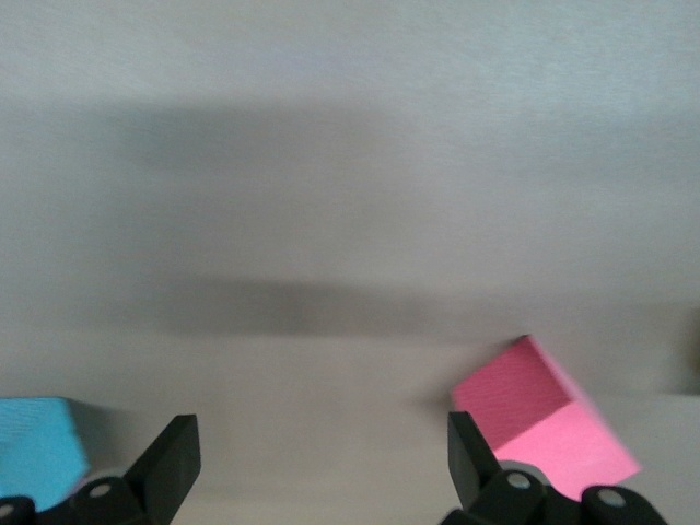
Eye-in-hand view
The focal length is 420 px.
Tapping the light blue block @ x=42, y=454 on its left edge sends it which way, away from the centre or toward the centre of the image?
toward the centre
Which side edge of the image, left or right, would the bright pink block @ x=536, y=418 reach if pushed sideways along the longest route out?
left
If the bright pink block @ x=536, y=418 were pushed a little toward the left edge of the frame, would it get farther from the centre?
no
